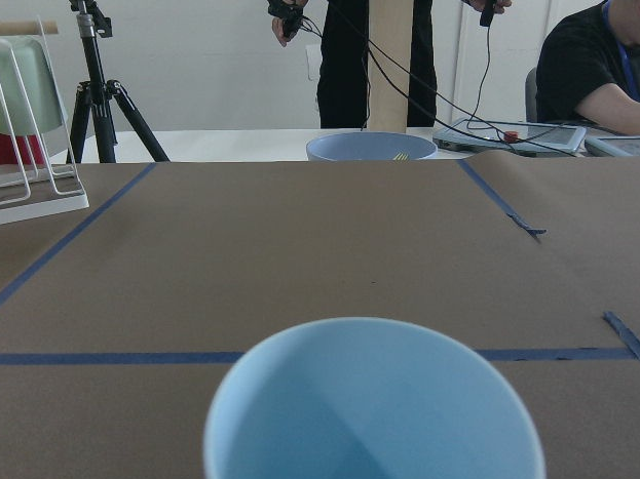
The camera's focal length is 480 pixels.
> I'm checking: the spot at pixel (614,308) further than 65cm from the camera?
no
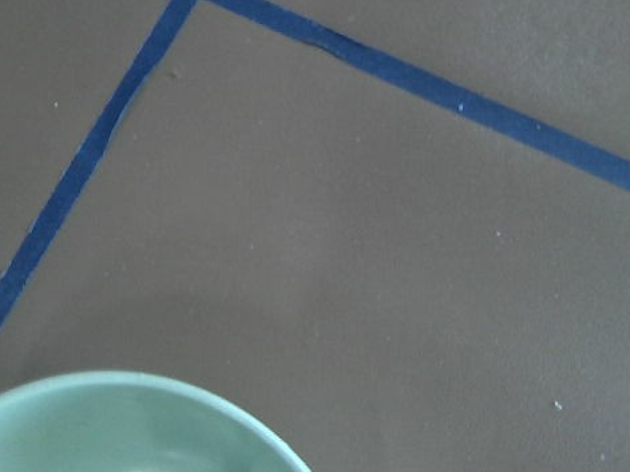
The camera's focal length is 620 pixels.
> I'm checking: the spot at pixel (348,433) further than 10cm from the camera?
yes
